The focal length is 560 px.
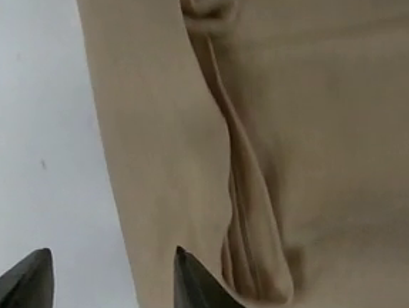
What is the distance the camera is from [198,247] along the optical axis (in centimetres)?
21.9

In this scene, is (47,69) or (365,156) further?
(47,69)

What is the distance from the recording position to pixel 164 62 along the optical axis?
0.704 ft

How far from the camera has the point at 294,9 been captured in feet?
0.66

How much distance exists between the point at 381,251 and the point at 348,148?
0.04m

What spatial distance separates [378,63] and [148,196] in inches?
3.83

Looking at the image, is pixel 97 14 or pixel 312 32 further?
pixel 97 14

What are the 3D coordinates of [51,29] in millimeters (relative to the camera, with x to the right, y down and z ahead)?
(-66, -54, 240)

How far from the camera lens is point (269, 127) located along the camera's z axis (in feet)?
0.69

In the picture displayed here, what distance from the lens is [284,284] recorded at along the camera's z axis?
21.3 cm

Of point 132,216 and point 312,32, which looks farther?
point 132,216

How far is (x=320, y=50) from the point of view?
20.1cm

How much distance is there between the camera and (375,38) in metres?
0.19

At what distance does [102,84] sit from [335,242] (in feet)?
0.36

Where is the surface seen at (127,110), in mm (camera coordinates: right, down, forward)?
(-31, -17, 225)

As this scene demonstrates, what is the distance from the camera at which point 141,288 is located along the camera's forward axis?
23.8cm

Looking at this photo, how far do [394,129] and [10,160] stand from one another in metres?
0.17
